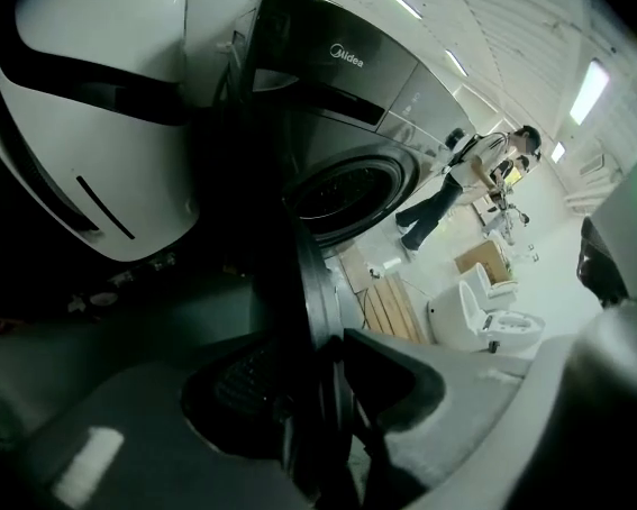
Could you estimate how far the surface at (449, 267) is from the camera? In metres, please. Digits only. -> 2.06
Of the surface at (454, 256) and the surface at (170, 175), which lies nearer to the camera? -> surface at (170, 175)
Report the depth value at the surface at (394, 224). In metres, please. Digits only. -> 1.85
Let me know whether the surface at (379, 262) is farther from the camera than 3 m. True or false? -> false
